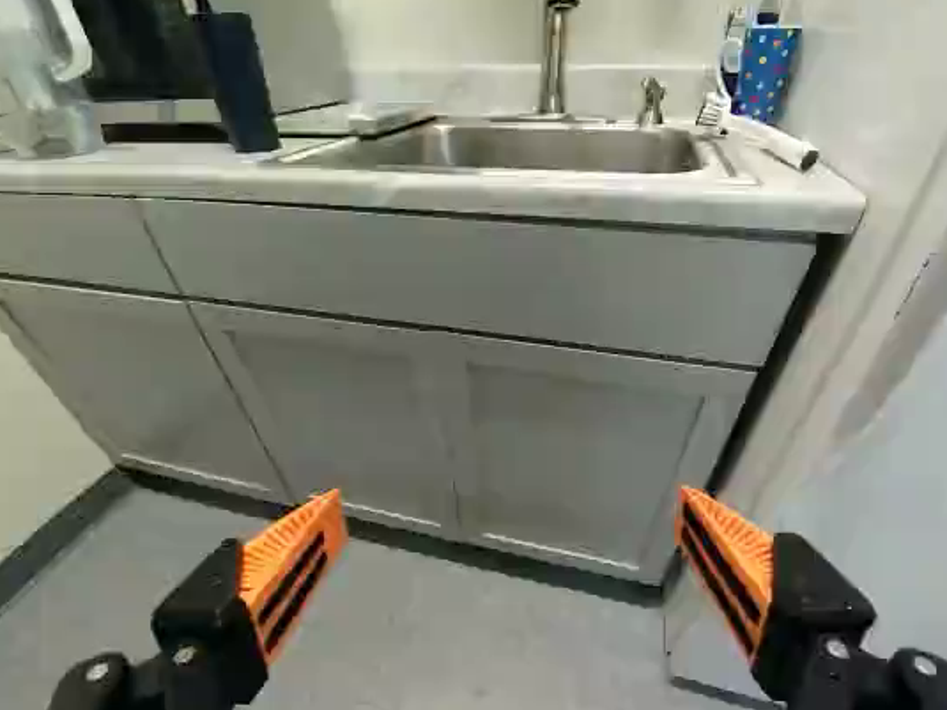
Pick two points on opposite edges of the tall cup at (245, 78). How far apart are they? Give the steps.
True size ~ 7.0 cm
Endpoints: (214, 87), (264, 73)
Size in the image = sqrt((264 - 214)**2 + (87 - 73)**2) = 52 px
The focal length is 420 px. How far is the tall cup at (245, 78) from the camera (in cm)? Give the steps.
Distance from the camera = focal length * true size / size in the image = 420 * 7.0 / 52 = 56.5 cm
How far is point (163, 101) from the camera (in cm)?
71.5
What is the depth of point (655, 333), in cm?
54.1
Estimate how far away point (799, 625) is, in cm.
10.9
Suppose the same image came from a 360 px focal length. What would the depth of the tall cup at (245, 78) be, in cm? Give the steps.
Distance from the camera = focal length * true size / size in the image = 360 * 7.0 / 52 = 48.5 cm
